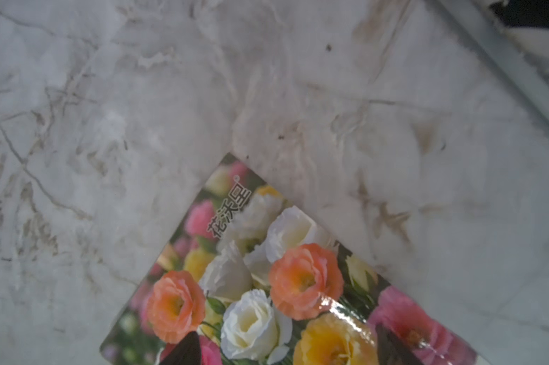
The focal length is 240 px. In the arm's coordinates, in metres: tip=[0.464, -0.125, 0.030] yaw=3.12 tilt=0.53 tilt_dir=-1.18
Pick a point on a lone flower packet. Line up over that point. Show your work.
Lone flower packet: at (286, 292)
Where the gripper would land: (295, 332)
Gap right in the image: about -0.003 m
Gap up in the image: about 0.017 m
Image right, in the arm's axes = (cos(yaw), sin(yaw)) = (cos(3.12), sin(3.12)) = (-1.000, 0.022)
Image up, in the arm's axes = (-sin(yaw), cos(yaw)) = (-0.022, -1.000)
Move = gap right * image right + gap up * image up = -0.003 * (-1.000, 0.022) + 0.017 * (-0.022, -1.000) = (0.003, -0.017) m
Target = tip + move = (0.464, -0.125) + (0.003, -0.017) = (0.467, -0.142) m
Distance to move = sqrt(0.003^2 + (-0.017)^2) = 0.017 m
Already lined up (within 0.02 m)? 0.017 < 0.02, so yes
